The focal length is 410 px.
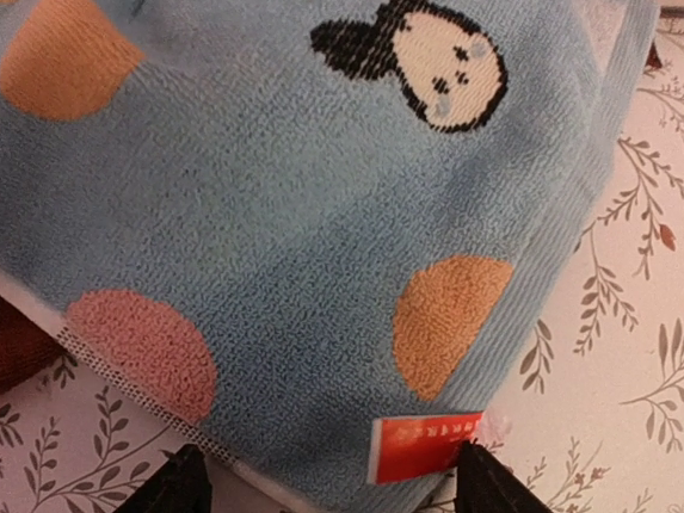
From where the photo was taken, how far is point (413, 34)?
0.101 m

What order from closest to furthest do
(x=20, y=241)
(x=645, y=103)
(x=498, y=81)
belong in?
(x=20, y=241)
(x=498, y=81)
(x=645, y=103)

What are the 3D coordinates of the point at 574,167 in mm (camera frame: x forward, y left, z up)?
(109, -72, 27)

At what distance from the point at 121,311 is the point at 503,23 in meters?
0.136

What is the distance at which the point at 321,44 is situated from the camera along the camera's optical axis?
95 millimetres

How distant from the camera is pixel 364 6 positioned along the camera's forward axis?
9.7 centimetres

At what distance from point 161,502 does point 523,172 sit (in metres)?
0.121

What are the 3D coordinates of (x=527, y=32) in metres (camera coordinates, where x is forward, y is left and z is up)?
(0.105, -0.058, 0.070)

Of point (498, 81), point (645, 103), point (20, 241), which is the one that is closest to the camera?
point (20, 241)

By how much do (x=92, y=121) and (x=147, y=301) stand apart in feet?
0.155

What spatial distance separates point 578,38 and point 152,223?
142 millimetres

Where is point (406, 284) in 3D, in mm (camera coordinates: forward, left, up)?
(104, -17, -7)

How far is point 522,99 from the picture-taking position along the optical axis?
0.106m

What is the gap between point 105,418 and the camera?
9.6 centimetres

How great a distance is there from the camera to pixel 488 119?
10.6cm

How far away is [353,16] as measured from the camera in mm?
97

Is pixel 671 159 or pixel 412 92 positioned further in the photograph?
pixel 671 159

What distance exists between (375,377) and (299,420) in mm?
22

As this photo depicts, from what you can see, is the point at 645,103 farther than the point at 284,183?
Yes

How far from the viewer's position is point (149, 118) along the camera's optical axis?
86mm

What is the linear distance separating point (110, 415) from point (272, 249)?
0.067 metres

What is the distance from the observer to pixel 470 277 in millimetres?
106

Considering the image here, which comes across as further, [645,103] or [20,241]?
[645,103]
